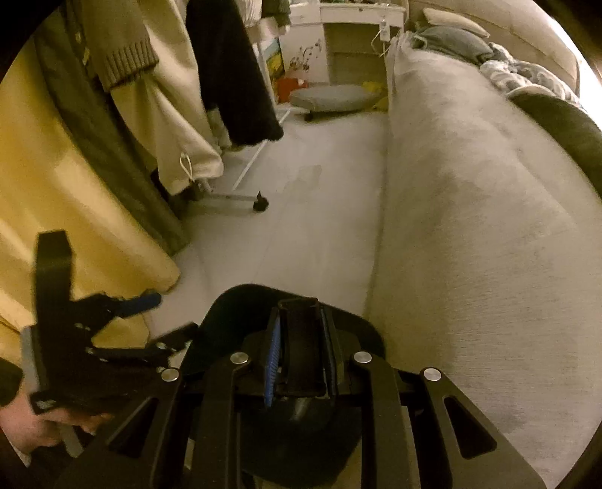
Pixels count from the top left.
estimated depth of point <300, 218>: 27.3 inches.
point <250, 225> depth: 27.8 inches.
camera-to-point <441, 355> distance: 4.4 inches.
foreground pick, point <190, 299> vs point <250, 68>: Point <250, 68>.
